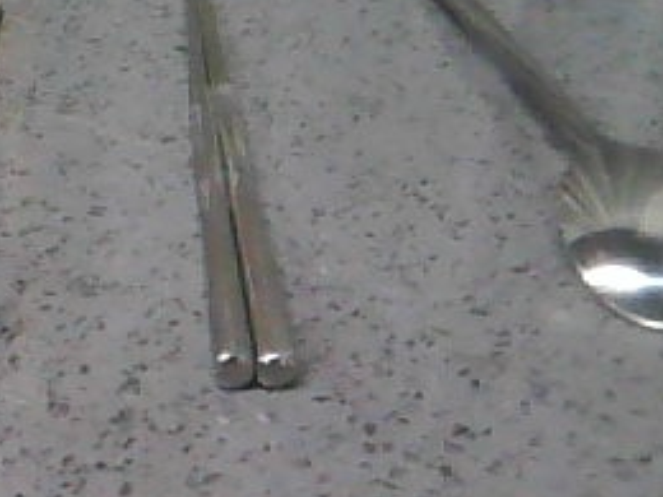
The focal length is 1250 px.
The distance from the camera to point (358, 174) is 0.286m.
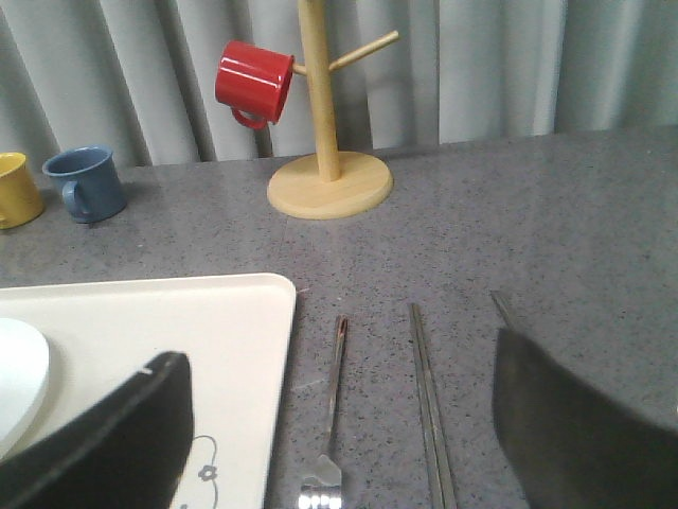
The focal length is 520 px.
The distance from the camera to the fork located at (331, 407) is 0.361m.
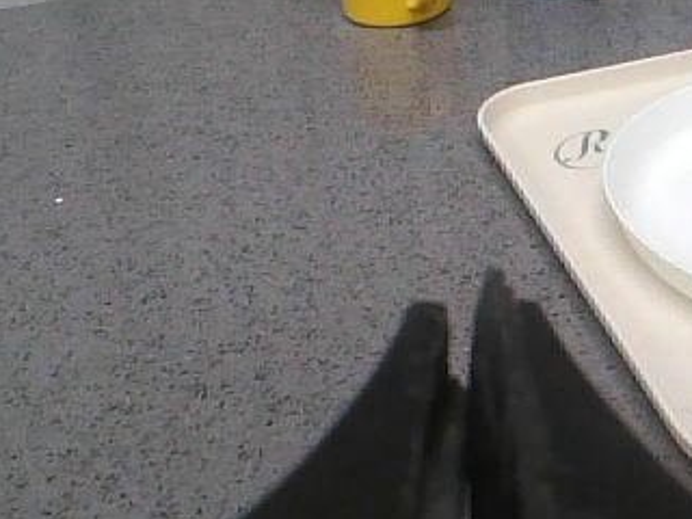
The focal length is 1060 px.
The distance from the camera to point (580, 435) is 0.089m.
